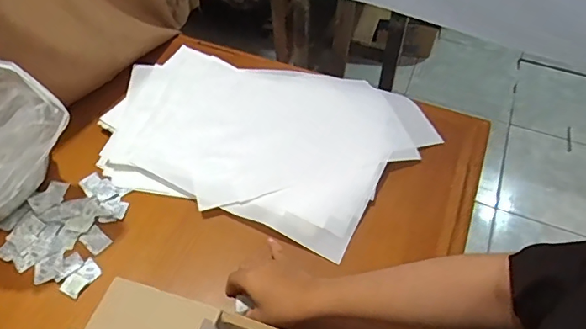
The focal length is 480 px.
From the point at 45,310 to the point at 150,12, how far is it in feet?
1.744

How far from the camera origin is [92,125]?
2.483ft

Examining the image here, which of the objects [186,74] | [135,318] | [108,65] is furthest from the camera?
[186,74]

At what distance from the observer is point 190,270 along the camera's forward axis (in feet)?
2.112

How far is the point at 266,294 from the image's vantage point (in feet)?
1.773

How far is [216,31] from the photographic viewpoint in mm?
1974

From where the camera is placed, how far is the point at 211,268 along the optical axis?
2.102ft

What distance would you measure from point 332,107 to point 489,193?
95.8 centimetres

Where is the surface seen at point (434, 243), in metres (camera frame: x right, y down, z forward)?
(0.207, 0.116, 0.711)

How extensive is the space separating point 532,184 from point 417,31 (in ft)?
2.143

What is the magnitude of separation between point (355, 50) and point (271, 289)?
1.313 metres

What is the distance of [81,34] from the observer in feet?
2.286

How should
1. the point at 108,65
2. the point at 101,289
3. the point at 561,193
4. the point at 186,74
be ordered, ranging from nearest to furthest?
the point at 101,289 → the point at 108,65 → the point at 186,74 → the point at 561,193

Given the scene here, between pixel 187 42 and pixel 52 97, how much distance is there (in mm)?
428

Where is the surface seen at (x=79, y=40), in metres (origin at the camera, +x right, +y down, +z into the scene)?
(-0.312, -0.180, 0.692)

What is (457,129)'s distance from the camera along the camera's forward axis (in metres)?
0.764

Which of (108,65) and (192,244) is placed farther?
(108,65)

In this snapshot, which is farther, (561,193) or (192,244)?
(561,193)

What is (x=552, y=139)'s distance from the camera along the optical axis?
5.443 ft

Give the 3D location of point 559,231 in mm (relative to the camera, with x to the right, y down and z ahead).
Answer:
(819, 207, 1502)

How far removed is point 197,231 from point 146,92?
0.939 feet

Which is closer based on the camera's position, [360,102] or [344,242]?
[344,242]

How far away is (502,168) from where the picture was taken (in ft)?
5.304
